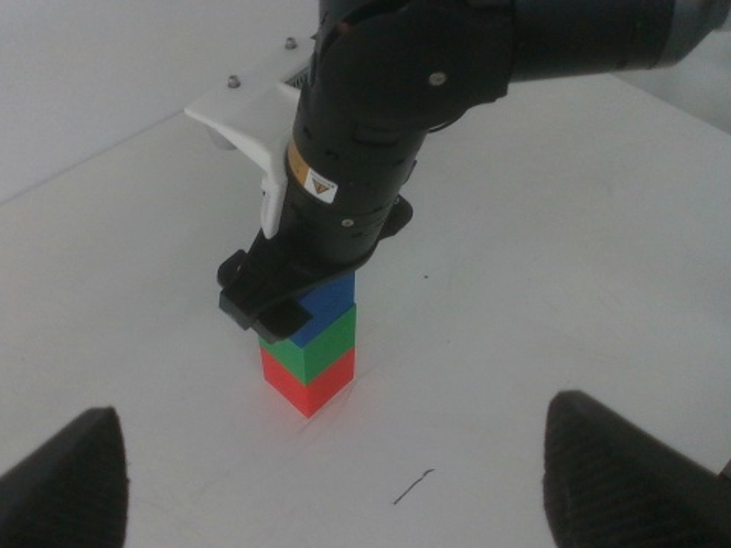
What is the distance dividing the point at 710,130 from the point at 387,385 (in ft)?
1.558

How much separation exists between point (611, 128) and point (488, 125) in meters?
0.130

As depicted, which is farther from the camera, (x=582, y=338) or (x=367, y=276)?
(x=367, y=276)

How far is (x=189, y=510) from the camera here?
0.483m

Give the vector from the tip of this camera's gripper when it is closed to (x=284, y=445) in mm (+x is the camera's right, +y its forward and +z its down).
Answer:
(-57, 399, 98)

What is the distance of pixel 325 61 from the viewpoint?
236 millimetres

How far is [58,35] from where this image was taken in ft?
1.987

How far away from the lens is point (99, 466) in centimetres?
10.3

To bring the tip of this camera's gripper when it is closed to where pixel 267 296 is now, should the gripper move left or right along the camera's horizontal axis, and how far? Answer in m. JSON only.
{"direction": "left", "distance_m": 0.045}

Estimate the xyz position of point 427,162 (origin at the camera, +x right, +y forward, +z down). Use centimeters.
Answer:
(6.5, 73.4, -11.8)

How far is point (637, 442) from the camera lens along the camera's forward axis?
9.9cm

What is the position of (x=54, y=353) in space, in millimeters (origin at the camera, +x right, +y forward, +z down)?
(-261, 564, 67)

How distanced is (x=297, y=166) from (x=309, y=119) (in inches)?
1.22

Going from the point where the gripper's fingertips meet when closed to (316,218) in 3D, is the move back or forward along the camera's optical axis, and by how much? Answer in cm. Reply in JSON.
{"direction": "forward", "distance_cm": 19.5}

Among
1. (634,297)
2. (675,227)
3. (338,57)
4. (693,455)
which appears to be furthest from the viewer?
(675,227)

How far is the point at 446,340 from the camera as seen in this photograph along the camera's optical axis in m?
0.586

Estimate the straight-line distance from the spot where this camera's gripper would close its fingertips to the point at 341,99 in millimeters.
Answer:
155

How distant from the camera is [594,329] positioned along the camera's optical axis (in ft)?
1.956

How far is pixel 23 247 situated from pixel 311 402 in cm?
33.3

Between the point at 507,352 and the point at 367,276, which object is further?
the point at 367,276

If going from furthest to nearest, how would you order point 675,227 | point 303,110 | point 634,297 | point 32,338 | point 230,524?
1. point 675,227
2. point 634,297
3. point 32,338
4. point 230,524
5. point 303,110

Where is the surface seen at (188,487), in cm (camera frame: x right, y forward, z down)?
(-12.8, 49.4, 15.5)

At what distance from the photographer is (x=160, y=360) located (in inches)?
22.17

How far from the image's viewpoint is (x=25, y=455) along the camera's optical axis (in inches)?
19.90

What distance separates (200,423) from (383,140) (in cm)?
33.6

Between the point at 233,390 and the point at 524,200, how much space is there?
34.6cm

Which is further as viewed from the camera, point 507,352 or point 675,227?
point 675,227
